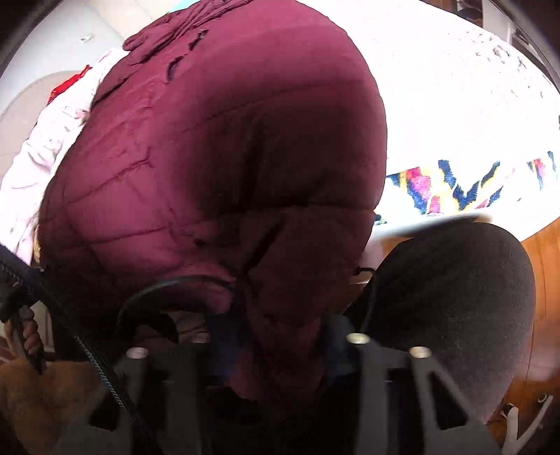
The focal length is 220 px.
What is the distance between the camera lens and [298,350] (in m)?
0.09

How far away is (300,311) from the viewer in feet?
0.28

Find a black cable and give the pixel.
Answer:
(168, 282)

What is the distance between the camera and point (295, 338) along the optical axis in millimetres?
87

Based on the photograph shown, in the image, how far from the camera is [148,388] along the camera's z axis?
0.159 feet

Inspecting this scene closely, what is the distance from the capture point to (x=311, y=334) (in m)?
0.09

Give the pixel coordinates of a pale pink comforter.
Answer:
[46,140]

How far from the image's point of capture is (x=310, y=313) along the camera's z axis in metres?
0.09

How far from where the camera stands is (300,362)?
87mm
